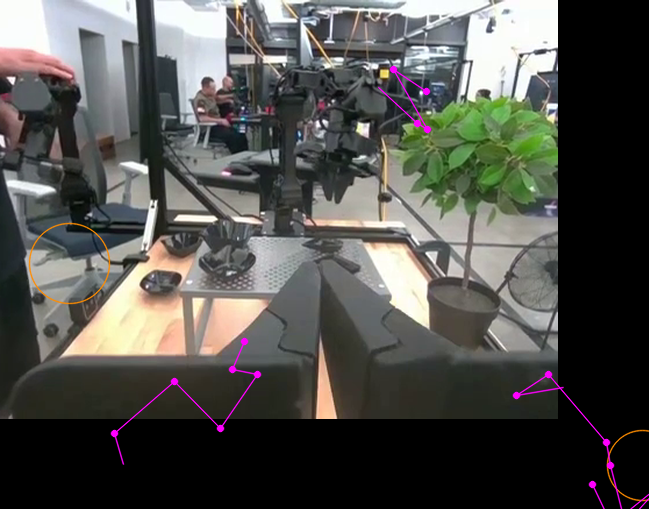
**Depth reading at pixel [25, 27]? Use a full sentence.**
Pixel [25, 27] is at a depth of 4.538 metres.

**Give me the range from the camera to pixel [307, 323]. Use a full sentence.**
In camera coordinates, pixel [307, 323] has a depth of 0.068 metres.

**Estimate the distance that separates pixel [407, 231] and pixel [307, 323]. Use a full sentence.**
In the real scene, pixel [407, 231] and pixel [307, 323] are separated by 1.147 metres, point to point.

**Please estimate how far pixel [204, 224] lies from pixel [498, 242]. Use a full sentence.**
As the crow flies, pixel [204, 224] to pixel [498, 242] is 2.961 metres.

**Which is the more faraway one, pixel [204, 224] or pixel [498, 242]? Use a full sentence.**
In this photo, of pixel [204, 224] and pixel [498, 242], the more distant one is pixel [498, 242].

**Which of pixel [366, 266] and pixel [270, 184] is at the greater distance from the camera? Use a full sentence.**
Measured from the camera, the farther of pixel [366, 266] and pixel [270, 184] is pixel [270, 184].

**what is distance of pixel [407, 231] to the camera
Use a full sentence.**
From the viewpoint of this photo, pixel [407, 231] is 1.147 metres away.

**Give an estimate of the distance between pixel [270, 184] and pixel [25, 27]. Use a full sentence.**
The distance of pixel [270, 184] from pixel [25, 27] is about 4.805 metres.

